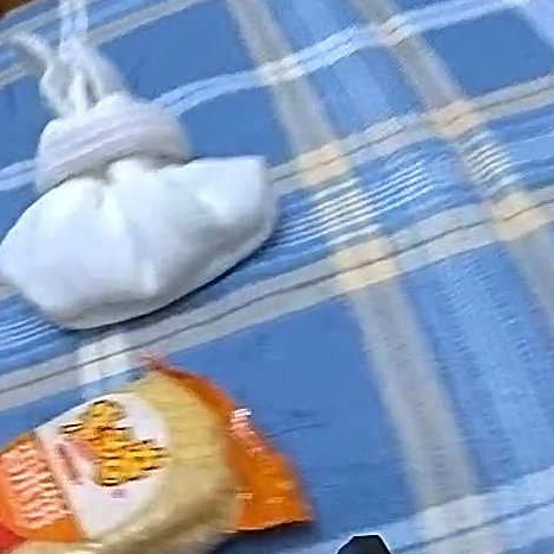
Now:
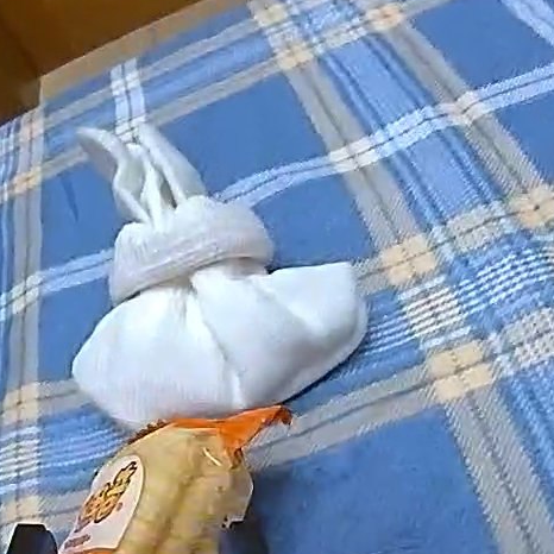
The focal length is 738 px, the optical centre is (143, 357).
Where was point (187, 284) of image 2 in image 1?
[104, 175]
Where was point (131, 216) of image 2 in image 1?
[55, 114]
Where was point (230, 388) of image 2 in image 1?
[141, 271]
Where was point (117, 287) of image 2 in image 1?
[40, 179]
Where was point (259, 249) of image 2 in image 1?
[175, 145]
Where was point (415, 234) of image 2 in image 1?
[332, 141]
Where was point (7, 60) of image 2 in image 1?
out of view
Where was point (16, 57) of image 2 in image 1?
out of view
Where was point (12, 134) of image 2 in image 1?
out of view
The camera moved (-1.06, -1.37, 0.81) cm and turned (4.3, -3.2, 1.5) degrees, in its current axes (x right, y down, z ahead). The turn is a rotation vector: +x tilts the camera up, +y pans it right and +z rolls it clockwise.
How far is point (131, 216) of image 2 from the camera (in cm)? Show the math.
In image 1: (55, 114)
Lens distortion: too large to triangulate
Depth ≈ 17.9 cm
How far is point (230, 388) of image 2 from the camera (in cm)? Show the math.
In image 1: (141, 271)
Lens distortion: small
Without the rotation = (141, 271) rotated by (-4.3, 3.2, -1.5) degrees = (181, 326)
Parallax in y = 326 - 388 = -62 px
Pixels from centre = 326 - 357 = -31 px
Depth = (focal length × move down - pixels from centre × move ahead) / parallax = (738 × (-1.37) - (-31) × 0.81) / (-62) = (-1011.06 - (-25.11)) / (-62) = -985.95 / (-62) = 15.9 cm
